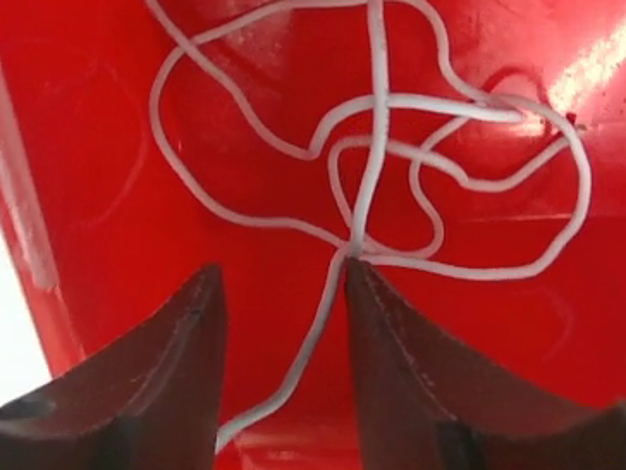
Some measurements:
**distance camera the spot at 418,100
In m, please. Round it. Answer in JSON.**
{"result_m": 0.18}

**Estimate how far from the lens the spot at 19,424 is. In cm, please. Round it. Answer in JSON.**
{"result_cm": 7}

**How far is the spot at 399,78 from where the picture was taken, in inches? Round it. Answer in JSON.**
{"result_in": 7}

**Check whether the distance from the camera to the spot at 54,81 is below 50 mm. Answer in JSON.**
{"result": false}

